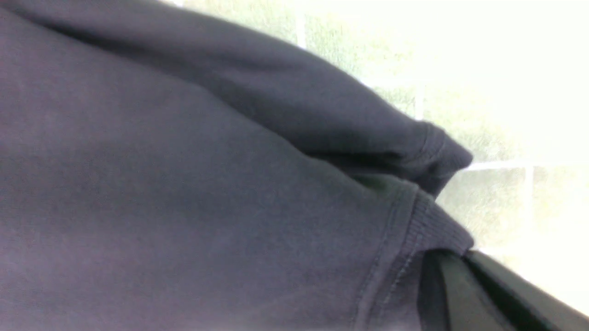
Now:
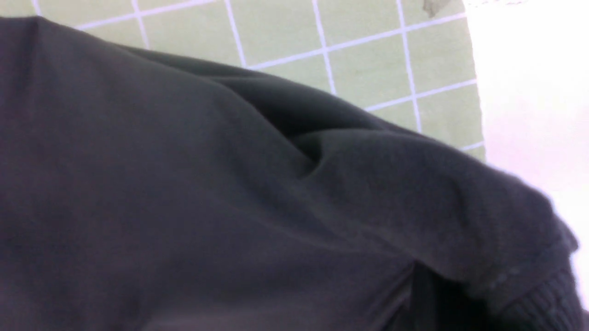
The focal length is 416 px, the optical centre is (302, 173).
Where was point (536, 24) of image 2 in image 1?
out of view
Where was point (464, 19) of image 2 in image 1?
out of view
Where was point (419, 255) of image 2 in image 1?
on the gripper
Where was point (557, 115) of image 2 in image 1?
out of view
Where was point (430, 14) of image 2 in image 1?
out of view
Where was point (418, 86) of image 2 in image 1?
out of view
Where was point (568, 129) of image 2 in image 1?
out of view
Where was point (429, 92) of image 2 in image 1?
out of view
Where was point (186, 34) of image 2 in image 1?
out of view
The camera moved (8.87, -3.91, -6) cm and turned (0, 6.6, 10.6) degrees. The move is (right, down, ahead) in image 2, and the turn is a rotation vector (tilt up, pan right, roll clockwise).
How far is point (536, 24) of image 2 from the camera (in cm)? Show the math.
Same point in image 1: out of view, so can't triangulate
Depth ≈ 26.1 cm
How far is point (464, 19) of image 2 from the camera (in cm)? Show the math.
Same point in image 1: out of view, so can't triangulate
Depth ≈ 25.2 cm
